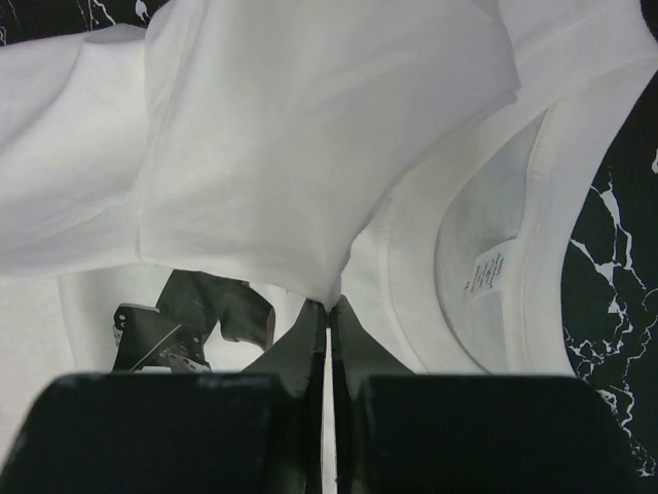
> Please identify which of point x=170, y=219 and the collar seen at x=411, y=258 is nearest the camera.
point x=170, y=219
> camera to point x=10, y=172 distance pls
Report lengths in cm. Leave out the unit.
19.9
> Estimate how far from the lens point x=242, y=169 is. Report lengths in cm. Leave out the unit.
16.5
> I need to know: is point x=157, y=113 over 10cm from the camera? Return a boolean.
True
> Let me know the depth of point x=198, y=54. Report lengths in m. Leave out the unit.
0.154
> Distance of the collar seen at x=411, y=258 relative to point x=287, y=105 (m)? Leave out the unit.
0.099
